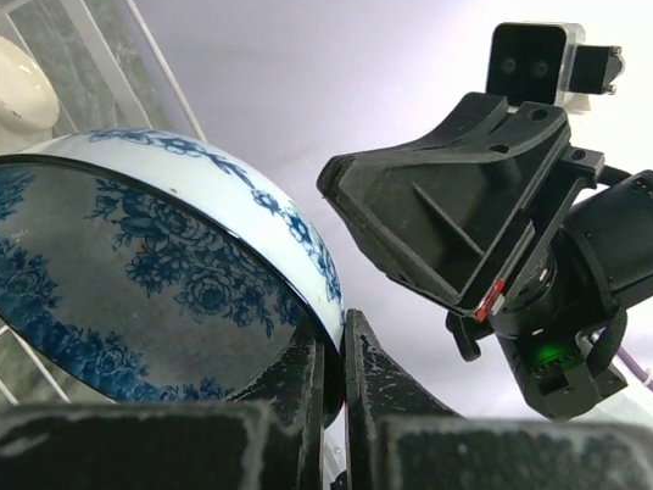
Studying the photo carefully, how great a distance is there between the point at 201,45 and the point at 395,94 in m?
0.276

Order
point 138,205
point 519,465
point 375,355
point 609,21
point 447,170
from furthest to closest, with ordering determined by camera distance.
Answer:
point 609,21 → point 447,170 → point 138,205 → point 375,355 → point 519,465

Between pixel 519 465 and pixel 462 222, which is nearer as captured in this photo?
pixel 519 465

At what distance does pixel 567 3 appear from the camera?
23.43 inches

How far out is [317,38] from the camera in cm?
64.8

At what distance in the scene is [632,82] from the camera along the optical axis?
0.605 meters

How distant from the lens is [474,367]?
28.44 inches

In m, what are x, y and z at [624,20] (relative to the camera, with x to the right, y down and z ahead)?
(0.375, -0.283, 0.590)

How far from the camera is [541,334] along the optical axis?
29.8 centimetres

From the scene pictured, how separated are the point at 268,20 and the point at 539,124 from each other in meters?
0.538

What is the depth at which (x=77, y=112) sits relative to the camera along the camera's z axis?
46.3cm

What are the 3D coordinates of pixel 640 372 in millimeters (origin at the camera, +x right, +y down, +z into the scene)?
(242, 98, 353)

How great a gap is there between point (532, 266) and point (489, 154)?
0.182ft

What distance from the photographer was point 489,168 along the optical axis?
0.647 feet

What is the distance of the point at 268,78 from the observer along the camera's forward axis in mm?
668

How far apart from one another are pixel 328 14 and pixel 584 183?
522 millimetres

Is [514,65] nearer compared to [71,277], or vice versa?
[71,277]

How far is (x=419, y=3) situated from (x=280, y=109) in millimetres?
228

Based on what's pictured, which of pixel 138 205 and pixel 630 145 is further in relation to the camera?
pixel 630 145

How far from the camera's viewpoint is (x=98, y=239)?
6.42 inches

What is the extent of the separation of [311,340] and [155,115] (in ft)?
1.961

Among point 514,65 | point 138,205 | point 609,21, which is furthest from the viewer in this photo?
point 609,21

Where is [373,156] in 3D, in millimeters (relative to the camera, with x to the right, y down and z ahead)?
(16, -30, 165)
